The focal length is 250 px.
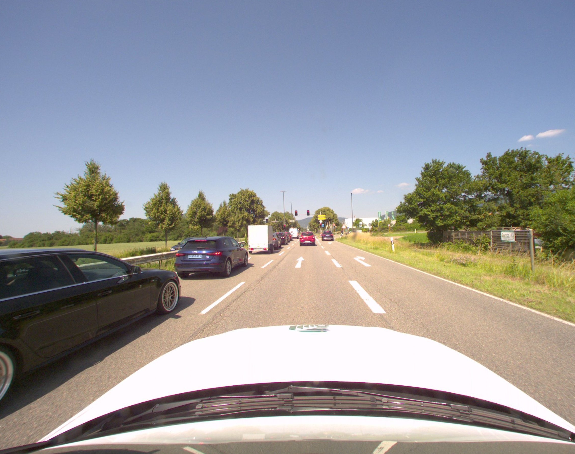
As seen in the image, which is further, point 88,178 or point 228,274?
point 88,178

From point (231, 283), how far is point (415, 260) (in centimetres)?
871

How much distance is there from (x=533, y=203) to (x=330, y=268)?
29.3 metres

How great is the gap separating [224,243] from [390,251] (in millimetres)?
11166

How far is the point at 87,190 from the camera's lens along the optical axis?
2499 centimetres

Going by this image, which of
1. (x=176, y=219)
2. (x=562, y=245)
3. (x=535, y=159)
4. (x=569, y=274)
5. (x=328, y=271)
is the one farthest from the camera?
(x=176, y=219)

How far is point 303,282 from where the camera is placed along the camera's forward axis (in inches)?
291

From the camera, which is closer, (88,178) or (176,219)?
(88,178)

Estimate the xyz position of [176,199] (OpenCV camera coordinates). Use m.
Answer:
(-16.85, -4.15, 39.47)

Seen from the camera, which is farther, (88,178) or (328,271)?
(88,178)

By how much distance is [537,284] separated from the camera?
6.16m

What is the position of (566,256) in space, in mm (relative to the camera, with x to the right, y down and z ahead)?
(15046, 1548, 12082)

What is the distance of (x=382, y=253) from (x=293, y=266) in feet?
23.0

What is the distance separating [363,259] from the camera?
1277 centimetres

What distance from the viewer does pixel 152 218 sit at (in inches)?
1485

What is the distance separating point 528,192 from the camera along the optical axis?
74.8 feet

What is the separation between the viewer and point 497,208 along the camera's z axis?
911 inches

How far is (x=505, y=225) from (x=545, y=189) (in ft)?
14.9

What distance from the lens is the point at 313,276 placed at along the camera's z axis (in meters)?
8.24

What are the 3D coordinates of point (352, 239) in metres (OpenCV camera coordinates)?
(10.07, 1.95, 36.91)

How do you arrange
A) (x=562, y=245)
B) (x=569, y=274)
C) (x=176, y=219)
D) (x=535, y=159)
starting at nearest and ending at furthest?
(x=569, y=274)
(x=562, y=245)
(x=535, y=159)
(x=176, y=219)

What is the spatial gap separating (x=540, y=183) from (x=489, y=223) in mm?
5776

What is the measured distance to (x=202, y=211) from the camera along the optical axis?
48.8 m
